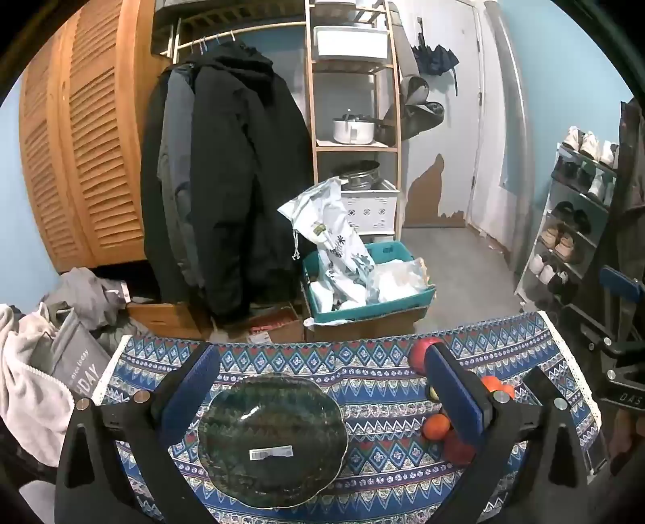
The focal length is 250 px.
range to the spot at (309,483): 27 centimeters
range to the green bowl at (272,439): 34 centimeters
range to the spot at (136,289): 87 centimeters
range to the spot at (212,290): 62 centimeters
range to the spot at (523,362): 41 centimeters
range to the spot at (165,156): 48 centimeters
